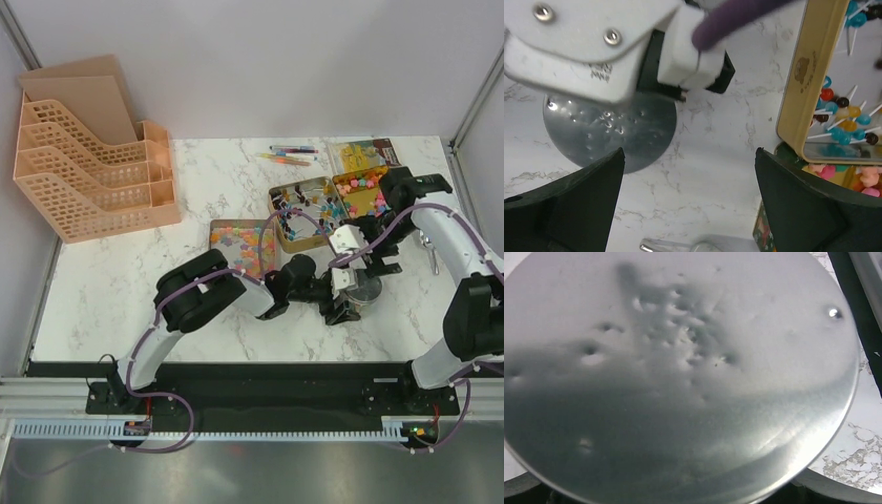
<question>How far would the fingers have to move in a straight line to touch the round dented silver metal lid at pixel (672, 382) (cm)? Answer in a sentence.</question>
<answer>I'd put it at 9.1 centimetres.</answer>
